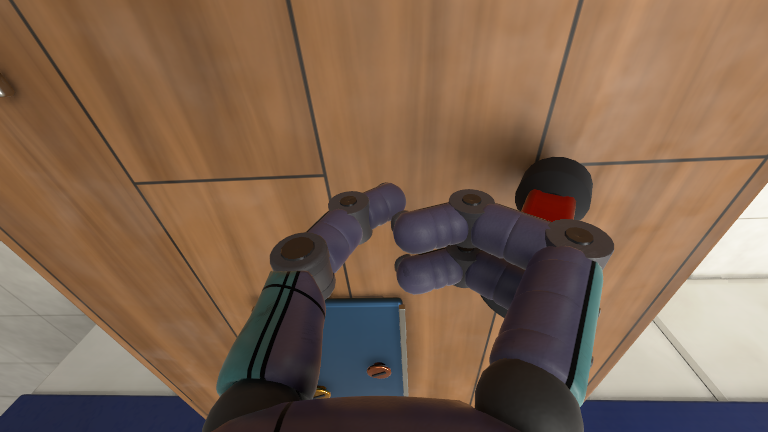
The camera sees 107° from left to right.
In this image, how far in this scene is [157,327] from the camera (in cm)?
31.8

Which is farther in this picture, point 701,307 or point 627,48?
point 701,307

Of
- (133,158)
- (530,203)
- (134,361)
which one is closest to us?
(530,203)

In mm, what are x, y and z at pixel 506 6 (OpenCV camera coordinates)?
(59, -101, 138)

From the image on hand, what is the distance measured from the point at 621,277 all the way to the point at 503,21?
233 mm

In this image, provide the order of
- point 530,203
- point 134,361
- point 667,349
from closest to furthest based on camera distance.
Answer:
point 530,203 → point 667,349 → point 134,361

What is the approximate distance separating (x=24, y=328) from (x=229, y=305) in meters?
2.75

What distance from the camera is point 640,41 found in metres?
0.14

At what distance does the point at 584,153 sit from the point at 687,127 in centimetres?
5.5

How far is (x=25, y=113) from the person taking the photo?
17.8 centimetres

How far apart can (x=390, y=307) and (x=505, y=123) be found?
182mm

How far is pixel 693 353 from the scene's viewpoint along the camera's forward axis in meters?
1.09

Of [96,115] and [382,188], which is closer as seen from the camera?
[382,188]

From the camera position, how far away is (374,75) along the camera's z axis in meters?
0.16

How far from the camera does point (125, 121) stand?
179 millimetres

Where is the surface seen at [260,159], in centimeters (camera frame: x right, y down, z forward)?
(-8.3, -3.8, 19.1)

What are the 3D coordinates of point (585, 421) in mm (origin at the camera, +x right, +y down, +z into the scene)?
(647, 660, 918)

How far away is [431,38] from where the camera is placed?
14.7 centimetres

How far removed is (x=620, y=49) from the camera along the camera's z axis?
5.78 inches

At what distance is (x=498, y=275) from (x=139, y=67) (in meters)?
0.21

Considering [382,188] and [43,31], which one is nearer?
[382,188]

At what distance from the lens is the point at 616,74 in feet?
0.50

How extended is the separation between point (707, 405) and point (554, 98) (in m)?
1.41
